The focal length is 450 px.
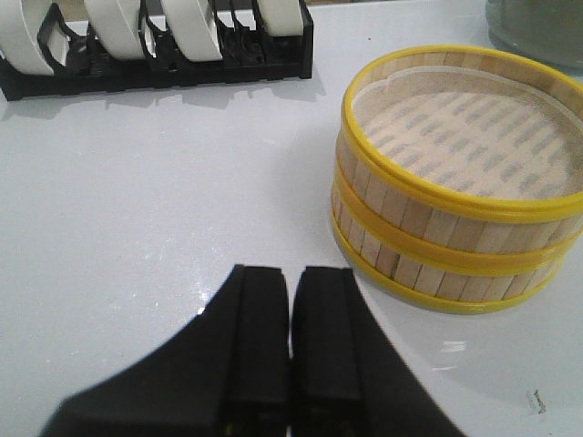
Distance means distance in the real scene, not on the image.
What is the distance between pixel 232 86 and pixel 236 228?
0.256 metres

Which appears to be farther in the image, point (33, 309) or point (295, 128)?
point (295, 128)

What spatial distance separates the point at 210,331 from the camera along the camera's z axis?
0.083m

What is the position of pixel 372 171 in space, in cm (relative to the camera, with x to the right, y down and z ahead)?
(5.9, -2.0, 32.8)

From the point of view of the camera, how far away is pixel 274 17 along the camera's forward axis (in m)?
0.576

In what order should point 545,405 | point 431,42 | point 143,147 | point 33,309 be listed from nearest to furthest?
point 545,405, point 33,309, point 143,147, point 431,42

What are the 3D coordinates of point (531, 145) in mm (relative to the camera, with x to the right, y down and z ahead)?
(207, -46, 389)

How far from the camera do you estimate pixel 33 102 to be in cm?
57.7

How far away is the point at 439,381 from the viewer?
338mm

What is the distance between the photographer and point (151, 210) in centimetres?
45.0

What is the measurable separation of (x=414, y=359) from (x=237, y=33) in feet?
1.680

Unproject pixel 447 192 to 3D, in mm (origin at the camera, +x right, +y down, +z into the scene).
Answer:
(102, -4, 294)

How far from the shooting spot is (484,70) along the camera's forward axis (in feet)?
1.452

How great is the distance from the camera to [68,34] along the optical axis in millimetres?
626

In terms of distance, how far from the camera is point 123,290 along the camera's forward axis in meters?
0.384

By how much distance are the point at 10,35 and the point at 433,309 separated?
548 mm

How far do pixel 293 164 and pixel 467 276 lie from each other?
232 mm

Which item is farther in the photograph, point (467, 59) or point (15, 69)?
point (15, 69)

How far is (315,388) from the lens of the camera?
0.237ft

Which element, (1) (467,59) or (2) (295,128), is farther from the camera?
(2) (295,128)

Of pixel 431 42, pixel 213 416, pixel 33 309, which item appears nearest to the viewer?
pixel 213 416

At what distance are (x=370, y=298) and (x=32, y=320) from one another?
27.9 centimetres

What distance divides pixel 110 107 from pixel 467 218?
461 mm
